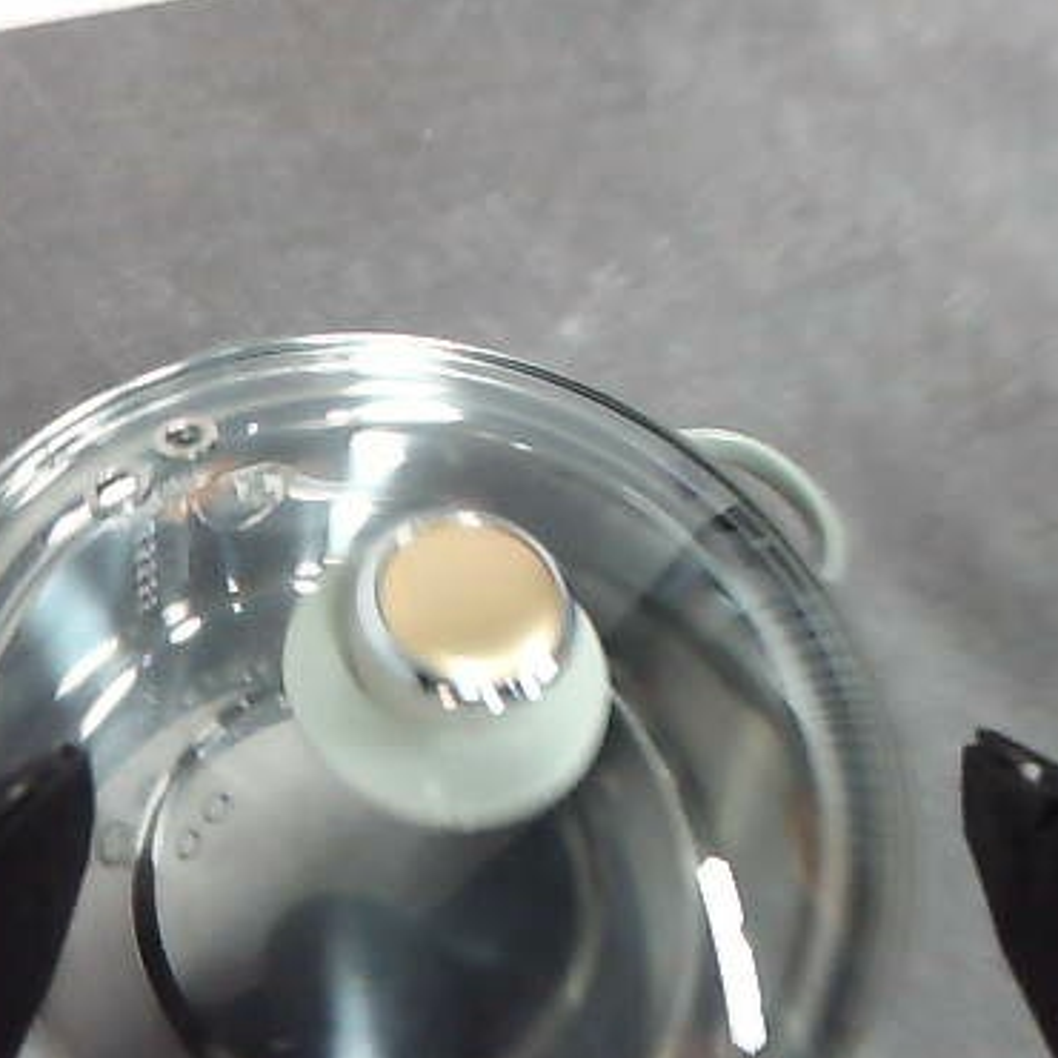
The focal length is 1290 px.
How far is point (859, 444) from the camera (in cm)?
58.5
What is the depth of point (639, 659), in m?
0.401
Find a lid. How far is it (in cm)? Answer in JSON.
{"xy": [493, 887], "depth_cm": 40.0}
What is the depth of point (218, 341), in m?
0.538
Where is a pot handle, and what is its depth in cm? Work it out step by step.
Position in the image: (742, 453)
Edges: (722, 429), (845, 557)
Span in pixels = √((845 − 722)² + (557 − 429)²) = 178 px
Physical span ≈ 5.5 cm
Depth = focal length × physical span / span in pixels = 1290 × 5.5 / 178 = 39.9 cm
